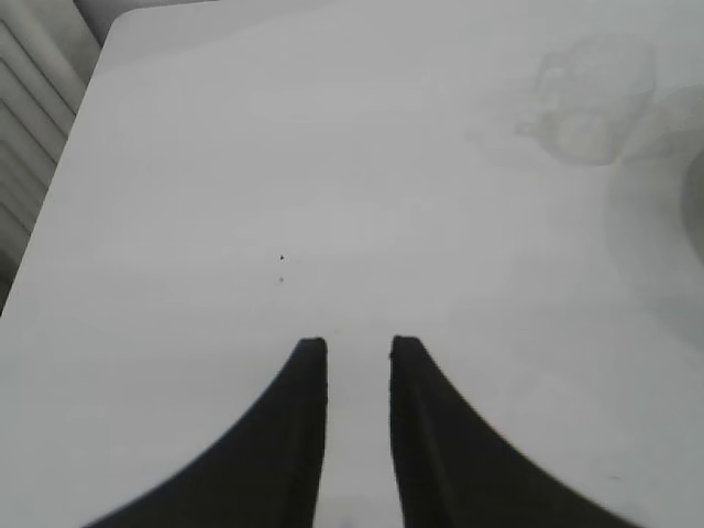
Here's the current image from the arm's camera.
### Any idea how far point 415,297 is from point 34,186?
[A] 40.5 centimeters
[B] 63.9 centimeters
[A]

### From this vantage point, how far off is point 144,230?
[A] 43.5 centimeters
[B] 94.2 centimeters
[A]

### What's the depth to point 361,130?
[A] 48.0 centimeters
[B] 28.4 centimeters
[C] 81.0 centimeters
[A]

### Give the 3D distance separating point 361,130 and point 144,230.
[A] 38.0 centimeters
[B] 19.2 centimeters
[B]

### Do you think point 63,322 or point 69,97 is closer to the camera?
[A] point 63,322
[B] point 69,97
[A]

